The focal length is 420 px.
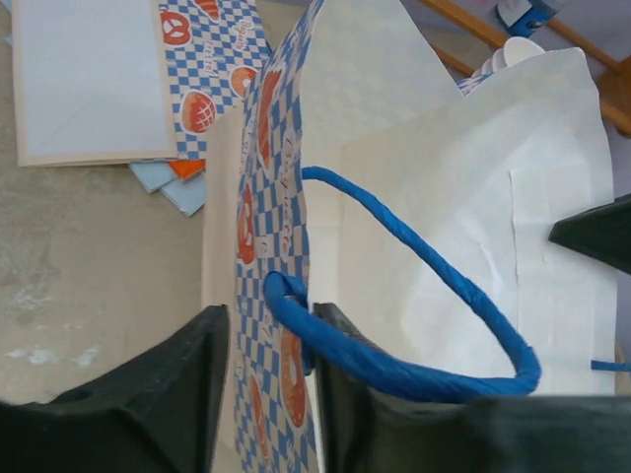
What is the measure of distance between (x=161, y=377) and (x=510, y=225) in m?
0.225

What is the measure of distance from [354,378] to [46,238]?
394mm

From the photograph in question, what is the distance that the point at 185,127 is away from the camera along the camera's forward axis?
1.491 feet

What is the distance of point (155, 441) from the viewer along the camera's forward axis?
67mm

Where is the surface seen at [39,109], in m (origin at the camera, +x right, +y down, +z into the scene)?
(-0.275, -0.126, 0.406)

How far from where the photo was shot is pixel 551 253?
0.249 meters

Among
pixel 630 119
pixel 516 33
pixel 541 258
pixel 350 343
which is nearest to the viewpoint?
pixel 350 343

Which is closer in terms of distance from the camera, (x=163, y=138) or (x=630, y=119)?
(x=163, y=138)

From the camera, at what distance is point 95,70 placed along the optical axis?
17.18 inches

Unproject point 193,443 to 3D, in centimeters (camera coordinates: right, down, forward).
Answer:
(-2.7, 4.6, 9.3)

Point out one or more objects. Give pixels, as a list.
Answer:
- blue handle [449, 272]

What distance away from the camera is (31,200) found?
1.261ft

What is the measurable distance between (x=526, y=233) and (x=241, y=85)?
373 millimetres

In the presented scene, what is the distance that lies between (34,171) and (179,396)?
409 mm

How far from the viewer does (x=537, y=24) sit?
57.3 centimetres

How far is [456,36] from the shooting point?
796mm

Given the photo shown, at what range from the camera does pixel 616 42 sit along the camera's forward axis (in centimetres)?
71.3

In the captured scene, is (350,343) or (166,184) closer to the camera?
(350,343)
